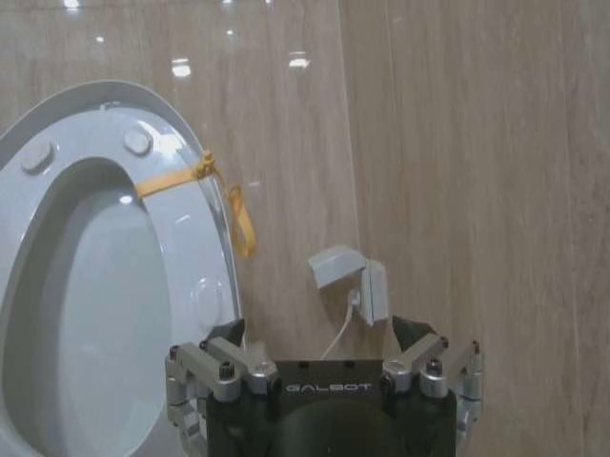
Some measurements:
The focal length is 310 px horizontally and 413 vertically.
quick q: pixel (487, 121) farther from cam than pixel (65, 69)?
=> No
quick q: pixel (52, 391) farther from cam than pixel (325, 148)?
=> No
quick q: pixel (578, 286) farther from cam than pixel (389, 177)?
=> No
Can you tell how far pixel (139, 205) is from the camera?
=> Estimated at 17 in.
